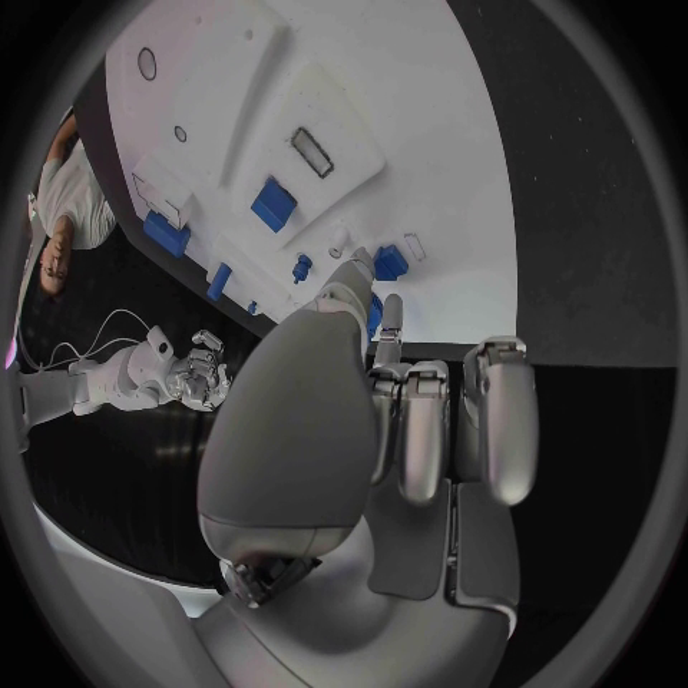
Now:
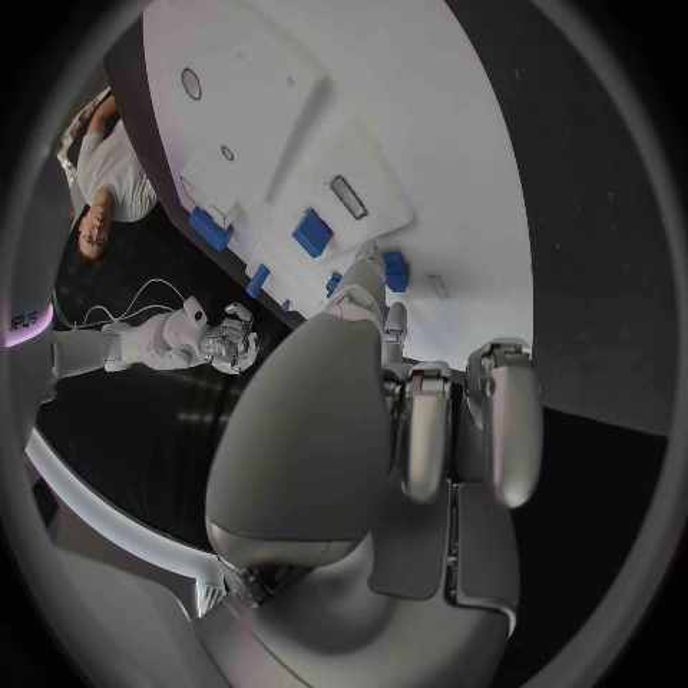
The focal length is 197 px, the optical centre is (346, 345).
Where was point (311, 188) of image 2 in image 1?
[270, 152]
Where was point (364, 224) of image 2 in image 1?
[331, 181]
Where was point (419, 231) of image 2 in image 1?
[392, 182]
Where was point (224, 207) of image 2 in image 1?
[178, 200]
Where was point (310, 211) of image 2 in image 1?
[270, 179]
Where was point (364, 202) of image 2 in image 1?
[330, 154]
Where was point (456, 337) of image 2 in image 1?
[439, 304]
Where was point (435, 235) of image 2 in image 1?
[409, 183]
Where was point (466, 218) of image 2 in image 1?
[443, 157]
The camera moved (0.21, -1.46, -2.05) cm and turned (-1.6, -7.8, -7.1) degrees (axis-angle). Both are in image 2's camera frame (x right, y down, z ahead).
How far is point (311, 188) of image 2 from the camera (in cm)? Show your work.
In image 1: (270, 152)
Lens distortion: too large to triangulate
Depth ≈ 11.0 cm
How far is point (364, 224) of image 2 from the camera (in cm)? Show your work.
In image 1: (331, 181)
Lens distortion: too large to triangulate
Depth ≈ 11.1 cm
